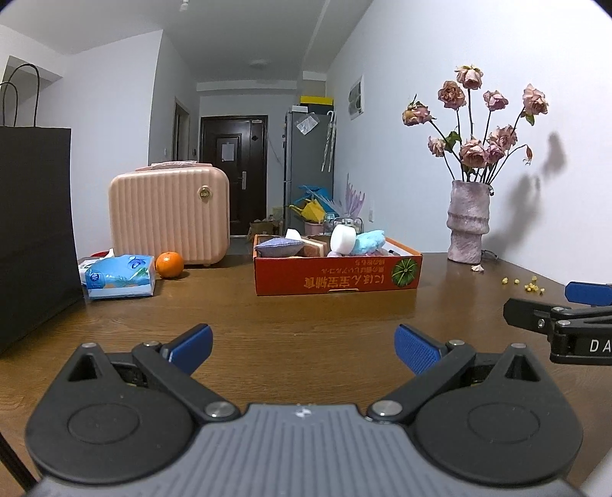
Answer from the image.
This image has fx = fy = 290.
Q: Depth comparison between the surface at x=102, y=103 and the surface at x=297, y=48: which is farther?
A: the surface at x=297, y=48
Q: Depth comparison between the surface at x=171, y=189 and the surface at x=323, y=103: which is farther?
A: the surface at x=323, y=103
Q: Depth comparison between the surface at x=328, y=47 and the surface at x=279, y=61: which is farther?
A: the surface at x=279, y=61
